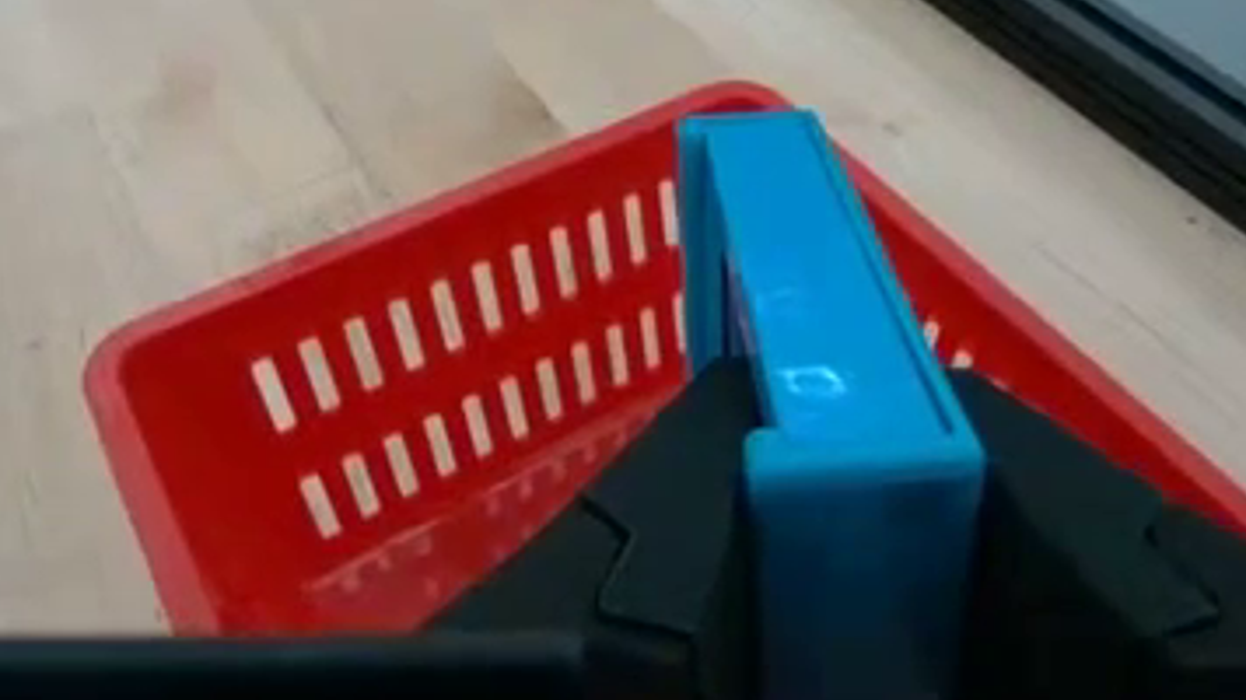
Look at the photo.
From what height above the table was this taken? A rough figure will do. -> 18 centimeters
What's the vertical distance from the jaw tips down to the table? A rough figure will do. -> 9 centimeters
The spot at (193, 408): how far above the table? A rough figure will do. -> 5 centimeters
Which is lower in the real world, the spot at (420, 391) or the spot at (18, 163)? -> The spot at (18, 163)
